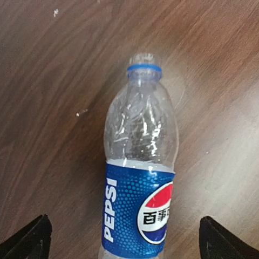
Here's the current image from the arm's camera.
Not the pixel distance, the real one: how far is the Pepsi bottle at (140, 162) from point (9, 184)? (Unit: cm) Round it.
17 cm
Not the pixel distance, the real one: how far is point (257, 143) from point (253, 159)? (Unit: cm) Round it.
2 cm
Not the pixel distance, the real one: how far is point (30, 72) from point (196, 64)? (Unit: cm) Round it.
19 cm
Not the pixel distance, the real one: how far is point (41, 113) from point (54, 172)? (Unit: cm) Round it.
7 cm
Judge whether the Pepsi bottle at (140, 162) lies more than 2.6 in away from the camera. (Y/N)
Y
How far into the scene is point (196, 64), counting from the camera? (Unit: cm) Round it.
17 cm
